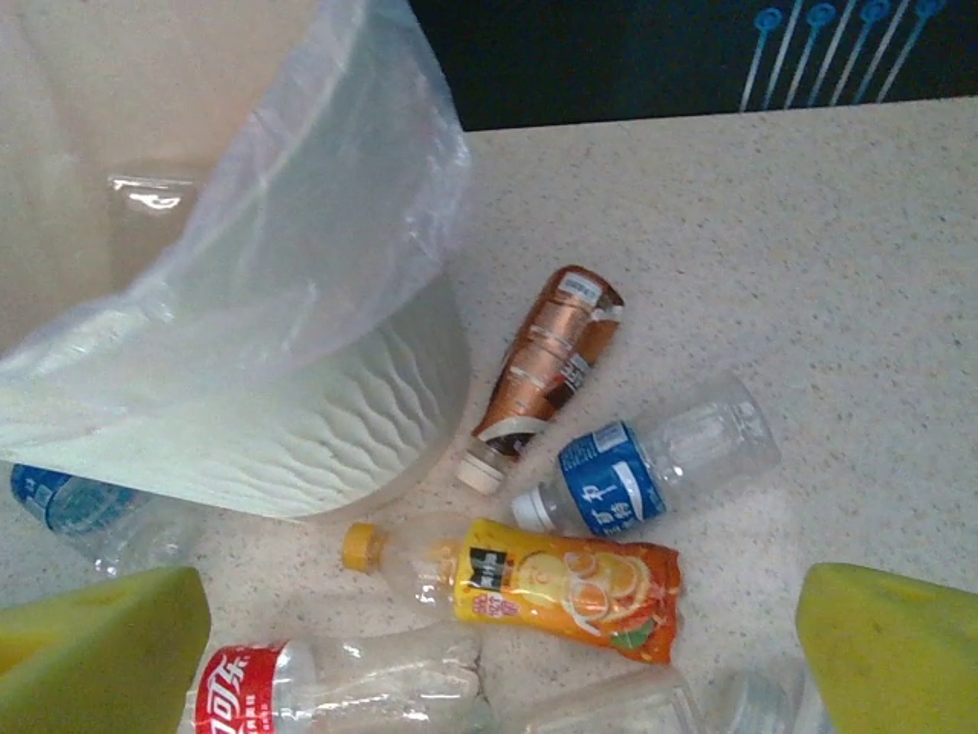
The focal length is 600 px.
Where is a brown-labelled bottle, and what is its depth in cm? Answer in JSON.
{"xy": [550, 360], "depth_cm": 39.3}
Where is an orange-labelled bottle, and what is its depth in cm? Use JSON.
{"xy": [564, 581], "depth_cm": 33.1}
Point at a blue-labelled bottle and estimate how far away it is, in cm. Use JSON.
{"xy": [621, 477], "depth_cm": 34.8}
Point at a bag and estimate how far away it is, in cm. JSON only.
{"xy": [306, 230], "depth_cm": 16.4}
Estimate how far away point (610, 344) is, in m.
0.45
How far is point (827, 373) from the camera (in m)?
0.42
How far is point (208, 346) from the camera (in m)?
0.16
